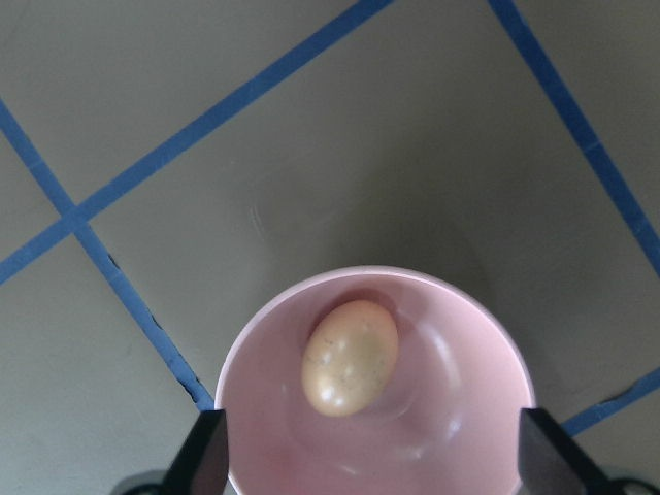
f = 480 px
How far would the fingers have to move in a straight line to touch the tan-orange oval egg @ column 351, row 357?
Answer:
5.9 centimetres
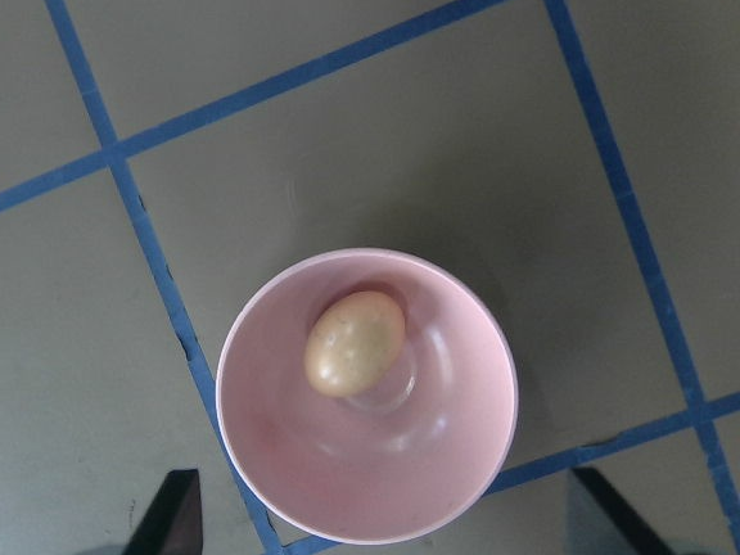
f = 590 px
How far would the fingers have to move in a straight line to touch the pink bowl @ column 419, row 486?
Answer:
13.8 centimetres
